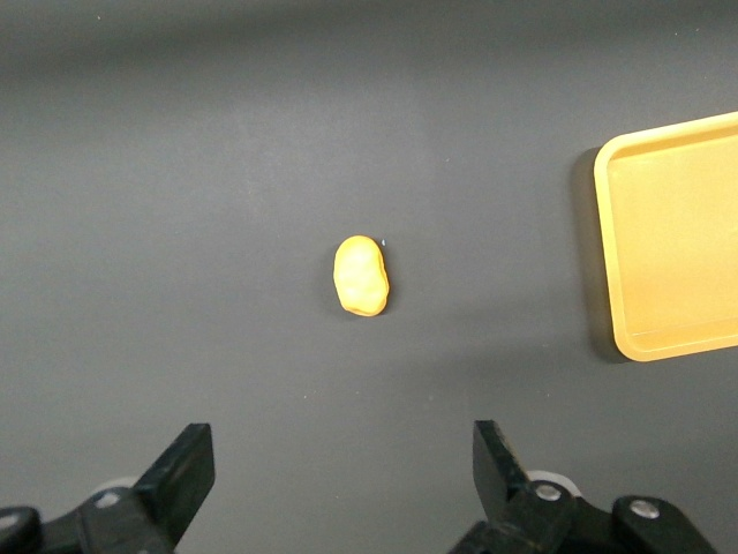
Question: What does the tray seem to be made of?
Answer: Yellow plastic, by the look of it

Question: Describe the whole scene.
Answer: A dark grey surface fills most of the view, with a smooth, yellow, oval lump near the middle. A shallow yellow tray with rounded corners is partly in view on the right. Two black gripper fingers reach in from the bottom edge.

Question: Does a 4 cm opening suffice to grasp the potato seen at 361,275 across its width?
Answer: no

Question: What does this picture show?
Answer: A small yellow lump lies on a plain grey surface, with part of a yellow tray at the right and black gripper fingers at the bottom.

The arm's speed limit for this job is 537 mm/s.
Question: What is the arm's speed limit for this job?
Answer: The arm's speed limit is 537 mm/s.

